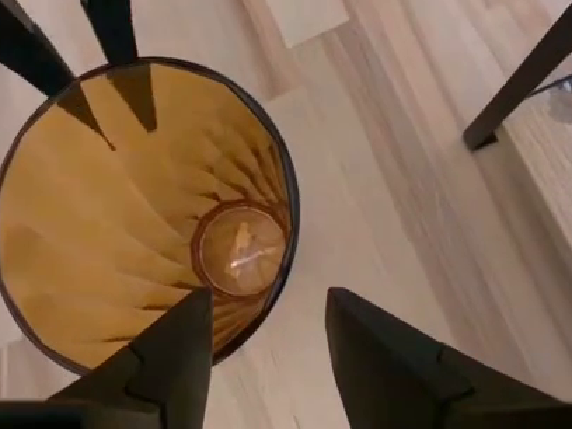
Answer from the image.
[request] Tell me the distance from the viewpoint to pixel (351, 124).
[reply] 11 in
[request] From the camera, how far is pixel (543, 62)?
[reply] 7 in
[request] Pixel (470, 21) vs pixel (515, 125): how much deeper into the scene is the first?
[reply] 2 in
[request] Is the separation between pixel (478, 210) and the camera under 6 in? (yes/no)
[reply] no
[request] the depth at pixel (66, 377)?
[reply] 10 in
